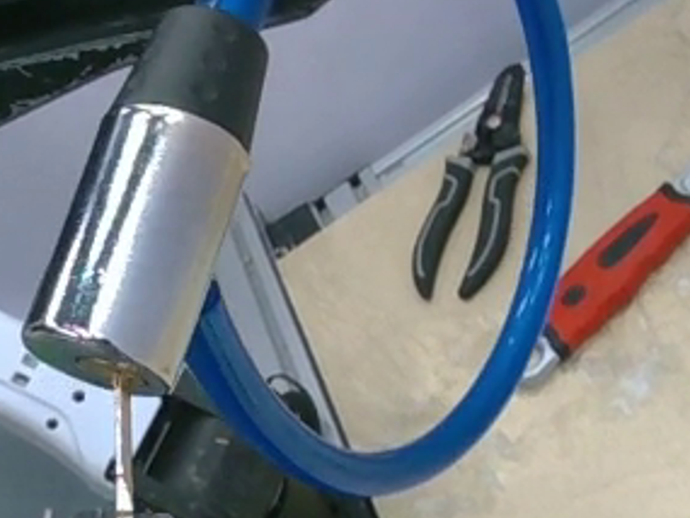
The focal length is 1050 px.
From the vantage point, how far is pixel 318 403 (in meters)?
0.653

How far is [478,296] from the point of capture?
2.112 ft

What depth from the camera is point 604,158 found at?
65.9 centimetres

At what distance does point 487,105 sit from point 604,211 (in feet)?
0.402

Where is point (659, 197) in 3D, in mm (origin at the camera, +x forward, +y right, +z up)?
(605, 163, 31)

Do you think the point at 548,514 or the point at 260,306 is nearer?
the point at 548,514

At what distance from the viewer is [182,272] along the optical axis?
0.156m

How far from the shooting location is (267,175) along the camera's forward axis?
2.596 feet

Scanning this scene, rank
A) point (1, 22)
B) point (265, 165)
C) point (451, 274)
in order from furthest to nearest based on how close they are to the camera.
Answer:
point (265, 165) > point (451, 274) > point (1, 22)

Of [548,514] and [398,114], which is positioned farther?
[398,114]

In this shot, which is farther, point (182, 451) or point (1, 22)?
point (182, 451)

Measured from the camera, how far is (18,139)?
2.319ft

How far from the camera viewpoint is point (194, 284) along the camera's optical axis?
0.158 metres

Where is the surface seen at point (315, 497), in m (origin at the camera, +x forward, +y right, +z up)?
(0.561, -0.016, -0.127)

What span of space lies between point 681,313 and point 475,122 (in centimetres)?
22.9

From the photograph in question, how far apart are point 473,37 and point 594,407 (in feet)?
1.012

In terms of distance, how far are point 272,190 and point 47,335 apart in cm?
65.7

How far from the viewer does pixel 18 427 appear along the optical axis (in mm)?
482

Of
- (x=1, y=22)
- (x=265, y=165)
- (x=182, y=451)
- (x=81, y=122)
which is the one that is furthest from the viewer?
(x=265, y=165)

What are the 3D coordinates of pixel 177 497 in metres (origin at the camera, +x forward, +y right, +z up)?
(0.470, -0.076, -0.109)

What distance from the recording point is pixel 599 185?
64.7 cm

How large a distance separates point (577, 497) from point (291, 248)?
0.309 meters

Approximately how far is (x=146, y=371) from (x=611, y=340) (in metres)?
0.464
